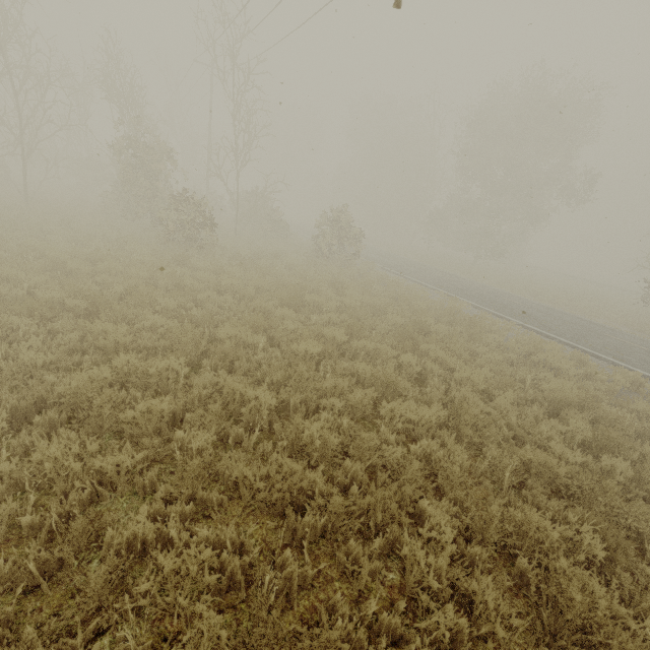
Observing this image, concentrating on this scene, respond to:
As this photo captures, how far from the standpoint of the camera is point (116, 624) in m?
2.60

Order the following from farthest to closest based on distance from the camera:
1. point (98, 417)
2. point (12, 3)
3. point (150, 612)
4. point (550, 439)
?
point (12, 3), point (550, 439), point (98, 417), point (150, 612)

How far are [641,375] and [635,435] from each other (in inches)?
154

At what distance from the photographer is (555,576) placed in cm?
317

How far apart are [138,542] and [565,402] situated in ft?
26.2

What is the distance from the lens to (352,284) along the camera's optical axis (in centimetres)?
1320

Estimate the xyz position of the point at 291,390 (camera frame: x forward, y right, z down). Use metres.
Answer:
(5.45, -0.55, 1.10)

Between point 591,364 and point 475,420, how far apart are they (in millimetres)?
7099

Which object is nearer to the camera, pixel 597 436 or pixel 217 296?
pixel 597 436

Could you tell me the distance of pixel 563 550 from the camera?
396 cm

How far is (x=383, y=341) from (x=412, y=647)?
6.55m

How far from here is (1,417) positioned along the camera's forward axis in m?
3.79

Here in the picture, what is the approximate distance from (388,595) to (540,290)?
80.7 ft

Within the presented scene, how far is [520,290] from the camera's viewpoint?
22922 millimetres

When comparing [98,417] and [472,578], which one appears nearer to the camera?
[472,578]

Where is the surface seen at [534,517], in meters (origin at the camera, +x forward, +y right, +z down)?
(3.68, 2.38, 2.18)

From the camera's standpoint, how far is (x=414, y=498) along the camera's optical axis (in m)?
4.03

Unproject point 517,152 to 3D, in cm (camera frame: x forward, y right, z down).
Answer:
(2483, 1470, -1315)

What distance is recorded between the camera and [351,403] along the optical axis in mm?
5609

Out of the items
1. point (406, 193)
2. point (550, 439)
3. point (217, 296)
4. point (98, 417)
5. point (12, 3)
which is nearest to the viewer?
point (98, 417)

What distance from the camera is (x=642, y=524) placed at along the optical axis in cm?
439

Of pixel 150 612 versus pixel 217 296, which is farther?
pixel 217 296

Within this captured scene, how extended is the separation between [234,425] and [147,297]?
194 inches
